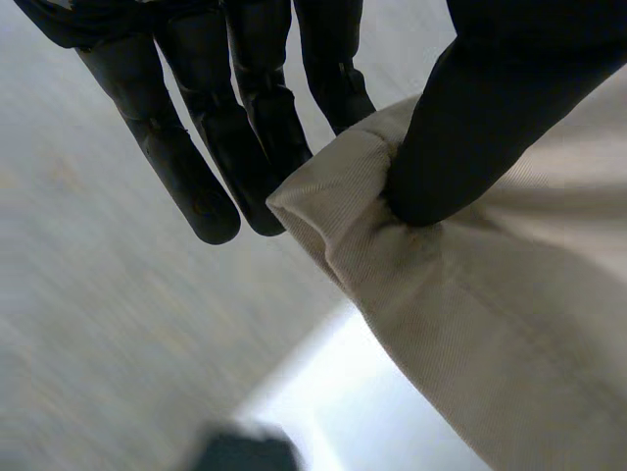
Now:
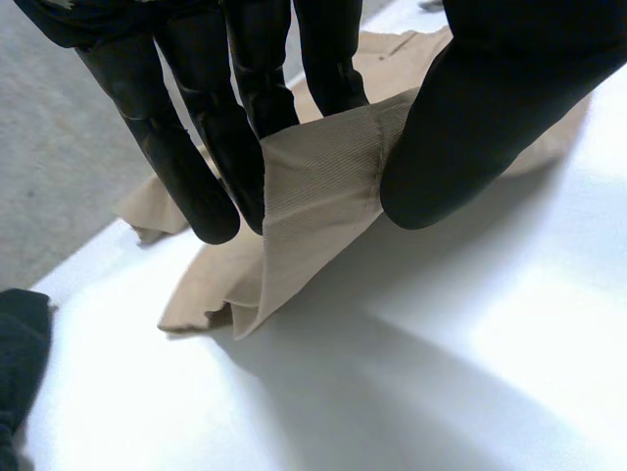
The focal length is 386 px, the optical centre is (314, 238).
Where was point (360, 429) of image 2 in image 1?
out of view
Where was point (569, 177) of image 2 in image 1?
out of view
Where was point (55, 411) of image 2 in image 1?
out of view
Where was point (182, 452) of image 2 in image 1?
out of view
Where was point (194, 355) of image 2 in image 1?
out of view
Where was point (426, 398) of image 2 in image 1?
out of view
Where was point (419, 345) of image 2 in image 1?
out of view
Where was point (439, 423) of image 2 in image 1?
out of view
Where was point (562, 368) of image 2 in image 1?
out of view
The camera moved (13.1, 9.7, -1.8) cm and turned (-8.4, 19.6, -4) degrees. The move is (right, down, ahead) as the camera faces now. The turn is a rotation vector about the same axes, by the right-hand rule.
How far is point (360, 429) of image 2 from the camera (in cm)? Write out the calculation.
Match in image 1: out of view, so can't triangulate
Estimated depth ≈ 18.9 cm
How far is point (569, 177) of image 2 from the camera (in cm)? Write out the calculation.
Match in image 1: out of view, so can't triangulate
Estimated depth ≈ 24.1 cm
